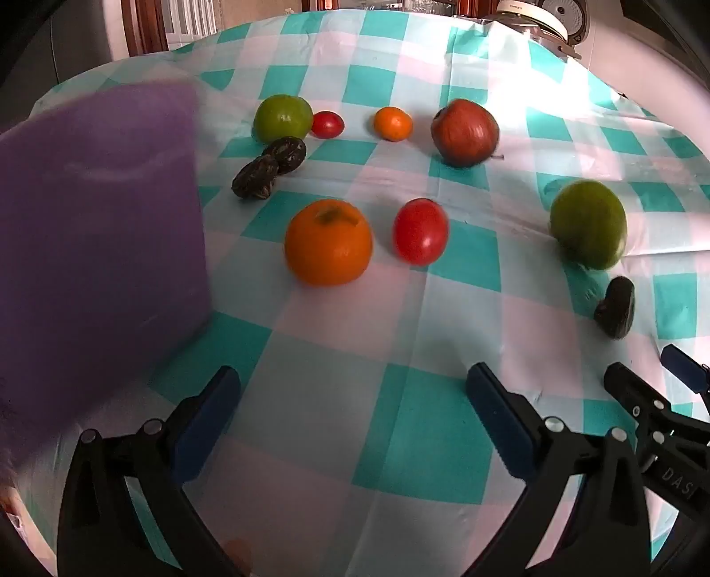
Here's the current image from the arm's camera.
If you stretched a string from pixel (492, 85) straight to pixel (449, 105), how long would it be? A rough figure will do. 11 centimeters.
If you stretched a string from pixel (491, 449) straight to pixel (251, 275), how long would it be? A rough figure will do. 15 centimeters.
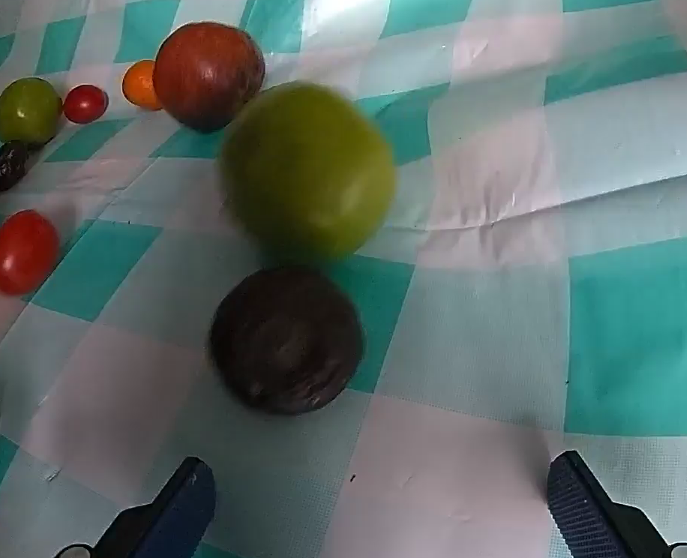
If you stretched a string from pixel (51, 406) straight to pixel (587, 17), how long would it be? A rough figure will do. 29 centimeters.
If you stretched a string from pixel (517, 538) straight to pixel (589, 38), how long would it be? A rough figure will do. 21 centimeters.
